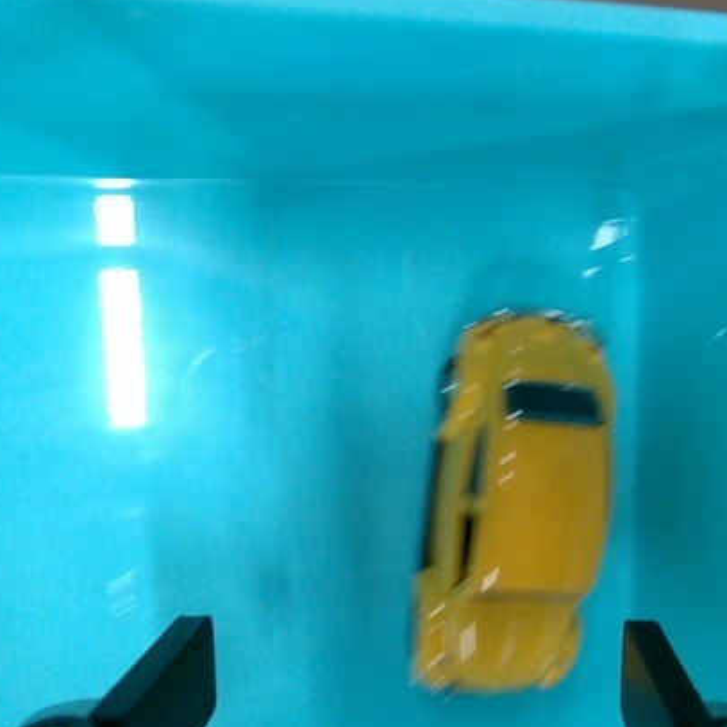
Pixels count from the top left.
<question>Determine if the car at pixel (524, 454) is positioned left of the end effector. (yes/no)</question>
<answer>No</answer>
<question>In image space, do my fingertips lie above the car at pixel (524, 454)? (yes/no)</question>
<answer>No</answer>
